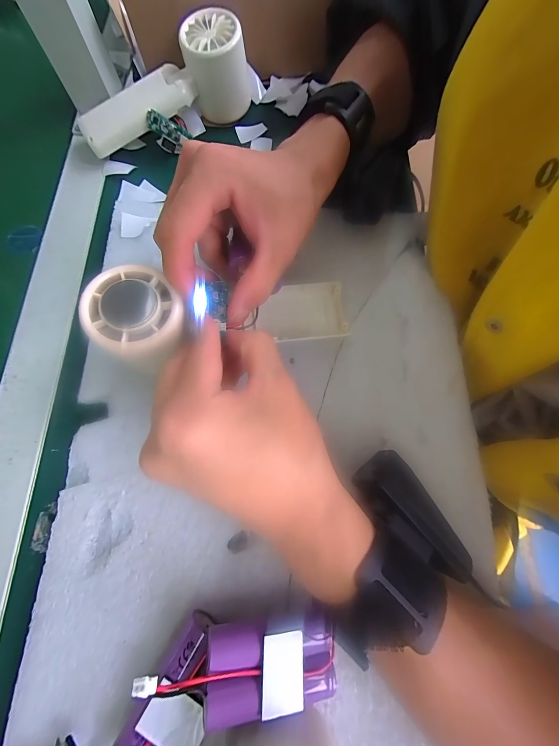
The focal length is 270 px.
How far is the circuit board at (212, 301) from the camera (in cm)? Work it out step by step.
Edges: (201, 273), (201, 325)
Physical span ≈ 3.2 cm
Apparent span = 325 − 273 = 52 px
Depth = focal length × physical span / apparent span = 270 × 3.2 / 52 = 16.6 cm
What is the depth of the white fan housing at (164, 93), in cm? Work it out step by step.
Edges: (77, 121), (249, 74)
Physical span ≈ 16.3 cm
Apparent span = √((249 − 77)² + (121 − 74)²) = 178 px
Depth = focal length × physical span / apparent span = 270 × 16.3 / 178 = 24.7 cm
